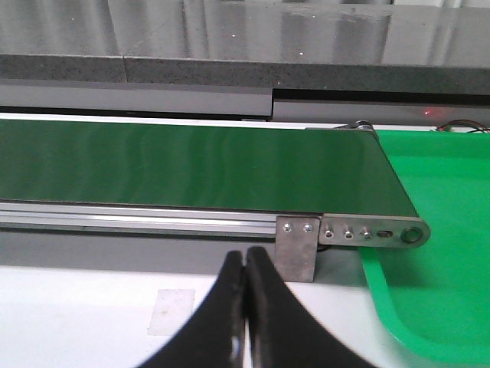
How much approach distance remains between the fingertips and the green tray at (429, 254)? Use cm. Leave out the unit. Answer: 20.5
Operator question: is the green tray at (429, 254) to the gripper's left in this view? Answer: No.
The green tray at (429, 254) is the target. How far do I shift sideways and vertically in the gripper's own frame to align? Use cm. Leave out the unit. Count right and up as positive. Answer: 16.7, -12.0
